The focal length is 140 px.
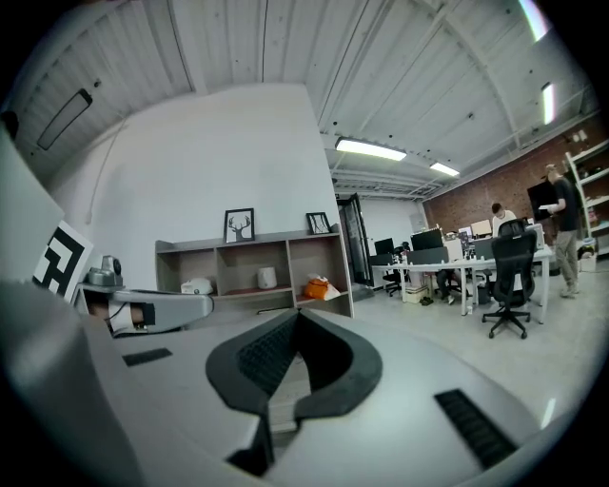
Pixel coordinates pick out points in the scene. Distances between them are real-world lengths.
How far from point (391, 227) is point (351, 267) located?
1.69 meters

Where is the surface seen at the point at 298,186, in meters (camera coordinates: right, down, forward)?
(-0.023, -0.306, 0.806)

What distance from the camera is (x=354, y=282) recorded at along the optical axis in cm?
347.6

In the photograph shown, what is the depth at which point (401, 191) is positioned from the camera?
12.276ft

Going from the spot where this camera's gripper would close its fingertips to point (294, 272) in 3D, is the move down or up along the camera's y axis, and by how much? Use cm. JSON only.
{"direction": "down", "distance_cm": 11.4}

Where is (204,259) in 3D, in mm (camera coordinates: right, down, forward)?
(-495, 99, 641)

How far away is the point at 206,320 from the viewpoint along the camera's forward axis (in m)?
0.59

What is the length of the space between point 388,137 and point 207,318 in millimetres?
3056

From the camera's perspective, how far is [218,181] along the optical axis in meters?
0.73

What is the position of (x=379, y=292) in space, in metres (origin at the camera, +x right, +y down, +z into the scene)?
(1.972, 1.358, 3.317)

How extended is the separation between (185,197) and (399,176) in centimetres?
395.3

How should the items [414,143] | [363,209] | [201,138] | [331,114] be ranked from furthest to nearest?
[363,209], [414,143], [331,114], [201,138]

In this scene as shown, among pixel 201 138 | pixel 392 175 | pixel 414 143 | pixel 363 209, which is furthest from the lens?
pixel 363 209

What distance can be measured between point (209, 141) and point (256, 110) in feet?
1.47

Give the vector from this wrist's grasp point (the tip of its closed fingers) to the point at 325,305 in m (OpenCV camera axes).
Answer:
(0.132, 0.297, 0.609)

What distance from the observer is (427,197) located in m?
3.81

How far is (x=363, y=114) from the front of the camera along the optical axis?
146.5 centimetres

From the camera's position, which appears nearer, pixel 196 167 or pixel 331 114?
pixel 196 167

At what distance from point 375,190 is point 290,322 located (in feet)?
14.27

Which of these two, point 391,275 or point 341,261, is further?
point 391,275

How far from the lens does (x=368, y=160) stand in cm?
242.1

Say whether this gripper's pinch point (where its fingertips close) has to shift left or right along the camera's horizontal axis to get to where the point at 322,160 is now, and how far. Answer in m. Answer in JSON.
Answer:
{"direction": "right", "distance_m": 0.138}

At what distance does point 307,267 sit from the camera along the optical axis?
2.412 feet

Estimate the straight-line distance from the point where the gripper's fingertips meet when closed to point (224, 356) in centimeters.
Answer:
6.8

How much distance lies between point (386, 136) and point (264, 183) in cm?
232.7

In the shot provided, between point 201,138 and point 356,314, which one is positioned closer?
point 201,138

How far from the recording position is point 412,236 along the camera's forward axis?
222.0 centimetres
